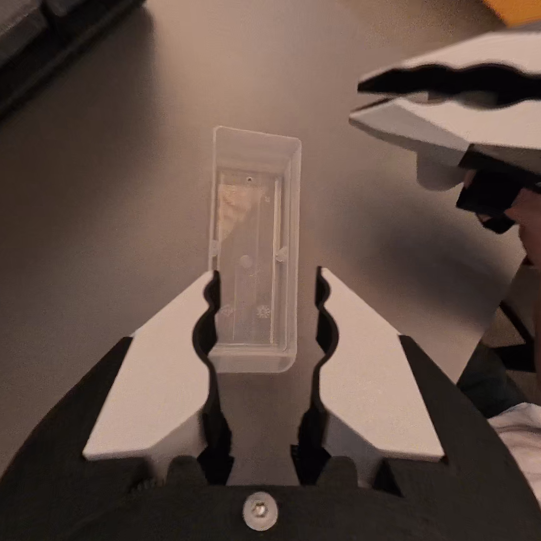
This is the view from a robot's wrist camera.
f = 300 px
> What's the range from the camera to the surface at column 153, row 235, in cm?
21.4 centimetres
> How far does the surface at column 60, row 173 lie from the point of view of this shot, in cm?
20.9 centimetres
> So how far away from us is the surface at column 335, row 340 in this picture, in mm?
91 millimetres
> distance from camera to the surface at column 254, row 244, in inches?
8.9 inches
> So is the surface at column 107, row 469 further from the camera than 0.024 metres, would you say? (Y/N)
Y
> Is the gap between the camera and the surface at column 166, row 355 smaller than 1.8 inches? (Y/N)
N
